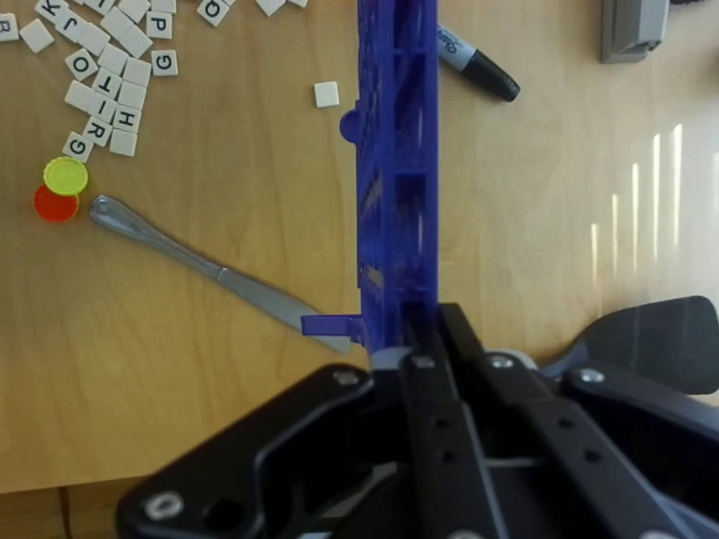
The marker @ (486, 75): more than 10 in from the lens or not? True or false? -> true
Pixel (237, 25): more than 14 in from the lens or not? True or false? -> true
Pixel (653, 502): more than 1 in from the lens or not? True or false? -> true
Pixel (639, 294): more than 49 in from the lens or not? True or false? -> false
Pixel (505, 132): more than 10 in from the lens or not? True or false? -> true
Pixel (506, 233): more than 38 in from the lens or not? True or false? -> false
